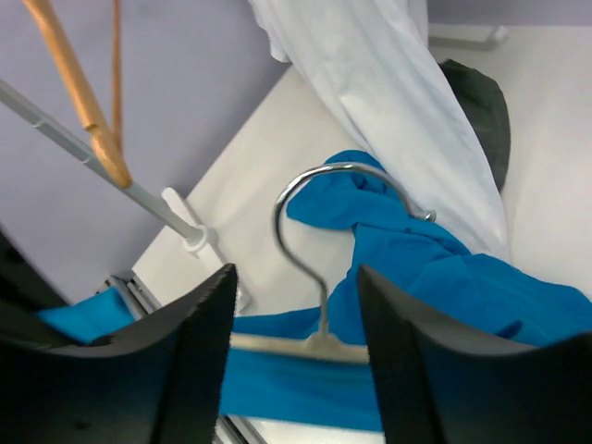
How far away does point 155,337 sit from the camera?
7.8 cm

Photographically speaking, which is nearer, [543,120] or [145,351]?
[145,351]

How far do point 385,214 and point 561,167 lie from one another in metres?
0.215

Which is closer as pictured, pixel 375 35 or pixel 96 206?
pixel 375 35

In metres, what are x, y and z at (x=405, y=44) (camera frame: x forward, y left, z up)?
(0.414, -0.122, 0.209)

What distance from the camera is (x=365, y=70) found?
1.582 ft

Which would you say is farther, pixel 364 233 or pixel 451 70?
pixel 451 70

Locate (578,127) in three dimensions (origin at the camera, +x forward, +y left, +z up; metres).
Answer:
(0.443, -0.345, 0.122)

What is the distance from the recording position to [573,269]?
375 millimetres

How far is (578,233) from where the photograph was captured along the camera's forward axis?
1.275 feet

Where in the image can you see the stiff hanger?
(324, 345)

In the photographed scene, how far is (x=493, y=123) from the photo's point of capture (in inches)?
19.63

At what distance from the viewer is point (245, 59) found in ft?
2.557

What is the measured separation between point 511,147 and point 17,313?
533mm

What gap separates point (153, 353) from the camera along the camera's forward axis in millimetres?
67

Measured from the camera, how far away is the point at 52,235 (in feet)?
2.147

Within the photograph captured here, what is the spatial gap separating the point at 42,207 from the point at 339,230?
1.704 feet

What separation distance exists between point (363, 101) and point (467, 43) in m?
0.234
